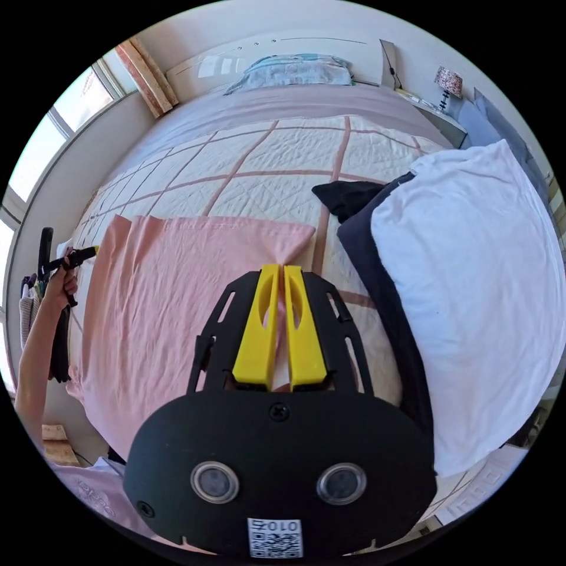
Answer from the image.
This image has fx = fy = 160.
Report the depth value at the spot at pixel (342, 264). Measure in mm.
I'd say 210 mm.

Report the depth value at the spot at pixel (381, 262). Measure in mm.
I'd say 161 mm.

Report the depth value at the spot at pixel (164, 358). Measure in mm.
I'd say 207 mm.

